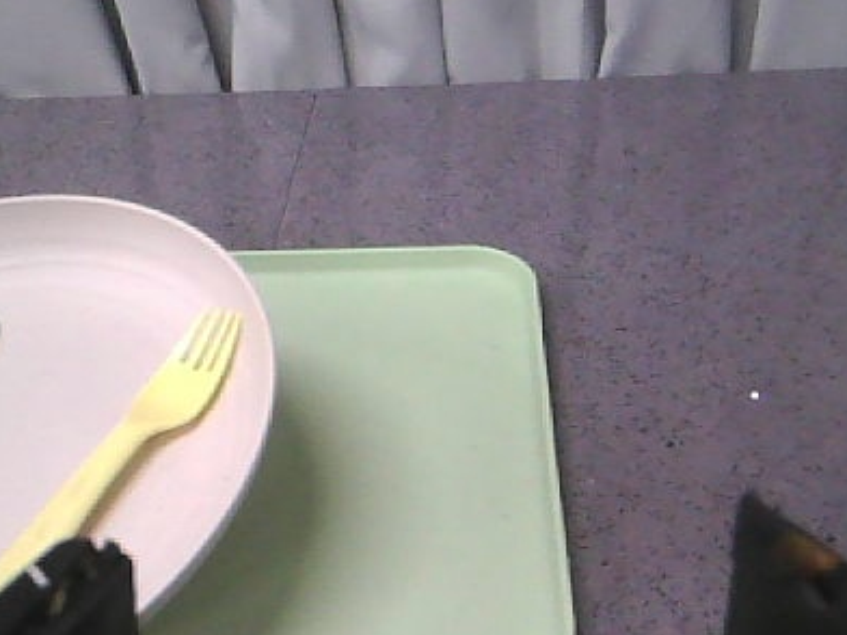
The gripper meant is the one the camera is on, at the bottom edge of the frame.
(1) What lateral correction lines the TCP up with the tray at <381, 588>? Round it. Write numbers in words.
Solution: Left: one centimetre.
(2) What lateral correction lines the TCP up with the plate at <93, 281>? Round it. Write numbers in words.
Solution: Left: fourteen centimetres.
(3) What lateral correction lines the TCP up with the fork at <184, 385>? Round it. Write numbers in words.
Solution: Left: nine centimetres.
